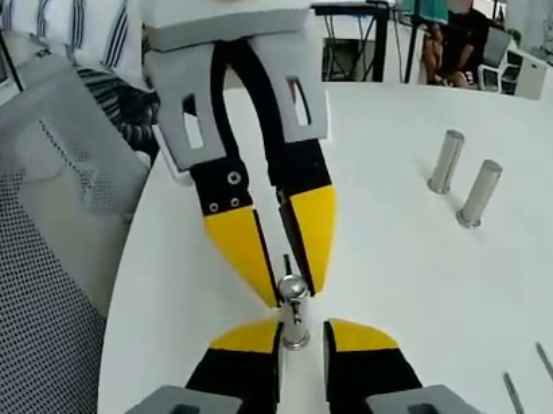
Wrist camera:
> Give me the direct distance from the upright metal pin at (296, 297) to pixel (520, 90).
I get 364.3 centimetres.
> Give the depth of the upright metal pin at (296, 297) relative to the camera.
12.0 centimetres, roughly.
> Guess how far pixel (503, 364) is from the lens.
About 12.4 centimetres from the camera.
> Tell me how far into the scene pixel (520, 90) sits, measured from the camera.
Around 213.7 centimetres.
